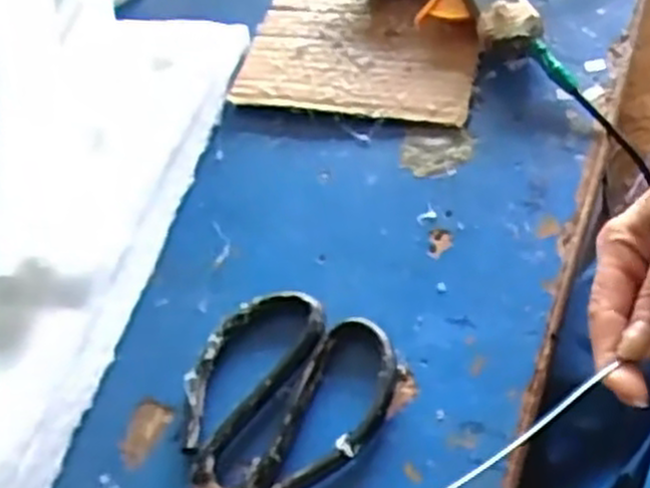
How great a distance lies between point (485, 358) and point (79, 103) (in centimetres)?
27.3

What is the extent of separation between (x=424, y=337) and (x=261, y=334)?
3.22 inches

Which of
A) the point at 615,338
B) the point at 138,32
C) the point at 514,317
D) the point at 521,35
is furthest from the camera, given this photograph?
the point at 138,32

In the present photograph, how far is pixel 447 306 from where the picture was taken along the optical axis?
405mm

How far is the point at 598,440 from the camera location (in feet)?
1.328

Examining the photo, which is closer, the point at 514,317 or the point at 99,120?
the point at 514,317

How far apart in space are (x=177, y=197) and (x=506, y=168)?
18.5cm

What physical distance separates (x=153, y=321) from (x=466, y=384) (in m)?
0.171

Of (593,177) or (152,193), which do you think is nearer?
(593,177)

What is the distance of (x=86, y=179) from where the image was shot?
471 mm

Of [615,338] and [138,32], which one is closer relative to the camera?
[615,338]

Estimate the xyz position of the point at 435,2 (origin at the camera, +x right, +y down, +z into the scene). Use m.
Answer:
(0.069, -0.149, 0.484)

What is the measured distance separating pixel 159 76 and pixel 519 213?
22.8 cm

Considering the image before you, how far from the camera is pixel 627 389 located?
1.000 feet

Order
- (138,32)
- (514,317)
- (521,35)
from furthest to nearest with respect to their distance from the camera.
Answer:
1. (138,32)
2. (521,35)
3. (514,317)

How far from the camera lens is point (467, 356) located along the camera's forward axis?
1.266 feet

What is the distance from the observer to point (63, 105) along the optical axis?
49.2cm

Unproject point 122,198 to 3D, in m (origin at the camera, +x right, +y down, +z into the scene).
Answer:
(-0.102, -0.025, 0.462)

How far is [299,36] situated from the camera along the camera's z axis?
524 millimetres

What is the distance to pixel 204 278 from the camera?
1.497 ft

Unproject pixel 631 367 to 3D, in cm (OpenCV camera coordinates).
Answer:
(12.3, 5.0, 30.7)

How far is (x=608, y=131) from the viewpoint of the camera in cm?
43.3

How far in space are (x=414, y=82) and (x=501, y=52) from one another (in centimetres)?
5.4
